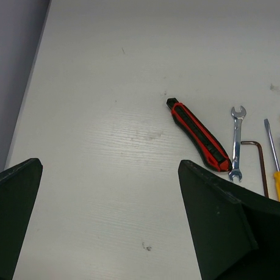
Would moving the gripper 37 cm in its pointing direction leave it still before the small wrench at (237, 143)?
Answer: no
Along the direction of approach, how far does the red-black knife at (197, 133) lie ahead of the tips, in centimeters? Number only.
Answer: 18.0
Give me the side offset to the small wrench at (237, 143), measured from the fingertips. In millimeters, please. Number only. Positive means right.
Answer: 209
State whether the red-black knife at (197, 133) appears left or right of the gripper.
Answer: right
